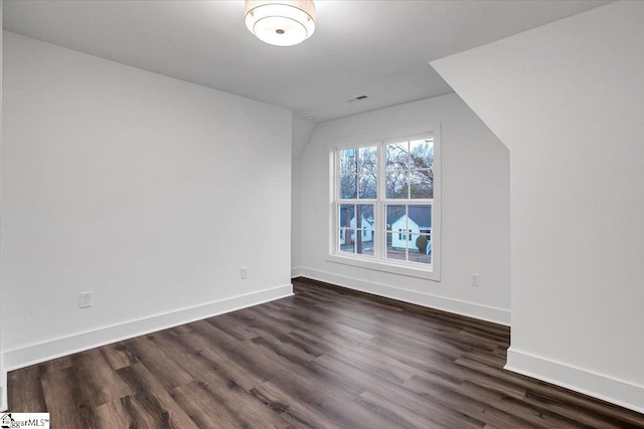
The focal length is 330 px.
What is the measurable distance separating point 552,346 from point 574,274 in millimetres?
529

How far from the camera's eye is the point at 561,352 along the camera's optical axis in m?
2.25

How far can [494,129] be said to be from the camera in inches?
98.9

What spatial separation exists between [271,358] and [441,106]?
3184mm

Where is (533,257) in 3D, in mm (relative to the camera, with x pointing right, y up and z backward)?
(1527, -312, -2361)

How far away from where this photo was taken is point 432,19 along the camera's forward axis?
7.17 feet

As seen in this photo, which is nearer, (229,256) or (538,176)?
(538,176)

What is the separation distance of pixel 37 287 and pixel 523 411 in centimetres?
349

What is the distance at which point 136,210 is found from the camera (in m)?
3.02

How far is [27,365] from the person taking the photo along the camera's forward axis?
95.9 inches

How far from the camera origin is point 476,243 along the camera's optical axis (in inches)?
139

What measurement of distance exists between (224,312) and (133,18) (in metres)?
2.82

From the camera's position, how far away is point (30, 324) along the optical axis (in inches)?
98.3

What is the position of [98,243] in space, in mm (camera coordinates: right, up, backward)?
(-1920, -250, -2809)

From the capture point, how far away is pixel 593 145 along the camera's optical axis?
2.11 meters

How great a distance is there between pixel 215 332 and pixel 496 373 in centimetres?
238

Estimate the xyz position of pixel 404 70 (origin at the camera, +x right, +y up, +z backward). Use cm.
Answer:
(76, 133, -303)

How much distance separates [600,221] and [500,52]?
1384 millimetres

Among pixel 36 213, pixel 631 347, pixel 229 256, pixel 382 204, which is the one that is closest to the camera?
pixel 631 347

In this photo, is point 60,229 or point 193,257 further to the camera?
point 193,257

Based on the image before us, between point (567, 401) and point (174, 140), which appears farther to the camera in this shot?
point (174, 140)

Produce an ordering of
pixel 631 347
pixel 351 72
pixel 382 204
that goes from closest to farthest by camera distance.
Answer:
1. pixel 631 347
2. pixel 351 72
3. pixel 382 204

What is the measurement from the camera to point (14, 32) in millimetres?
2395
